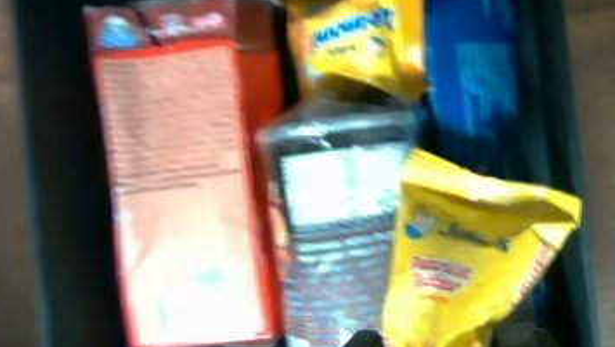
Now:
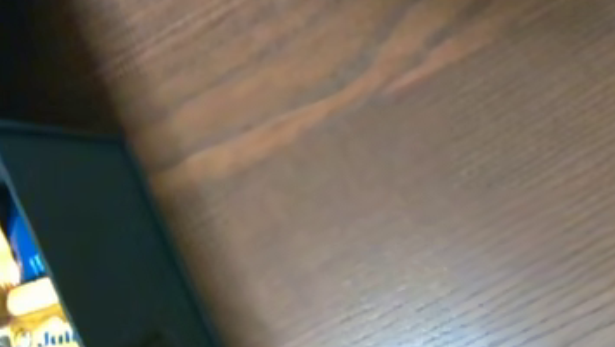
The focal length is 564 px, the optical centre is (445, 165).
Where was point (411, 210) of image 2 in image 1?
out of view
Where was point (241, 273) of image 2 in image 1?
[611, 153]
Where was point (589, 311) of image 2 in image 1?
out of view
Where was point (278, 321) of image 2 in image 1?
out of view
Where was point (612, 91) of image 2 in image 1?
out of view
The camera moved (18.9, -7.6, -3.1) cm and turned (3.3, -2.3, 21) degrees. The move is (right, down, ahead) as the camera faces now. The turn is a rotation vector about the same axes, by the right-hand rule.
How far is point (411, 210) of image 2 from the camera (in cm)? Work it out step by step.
In image 1: out of view, so can't triangulate
Depth ~ 28.2 cm
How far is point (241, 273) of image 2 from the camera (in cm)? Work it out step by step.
In image 1: (611, 153)
Lens distortion: small
Corrected for the turn = (611, 153) rotated by (-3.3, 2.3, -21) degrees = (625, 121)
Disparity in x = 625 - 241 = 384 px
Pixels from centre = 625 - 445 = 180 px
Depth = (focal length * move right - pixels from centre * move ahead) / disparity = (564 * 18.9 - 180 * (-3.1)) / 384 = (10659.6 - (-558)) / 384 = 11217.6 / 384 = 29.2 cm
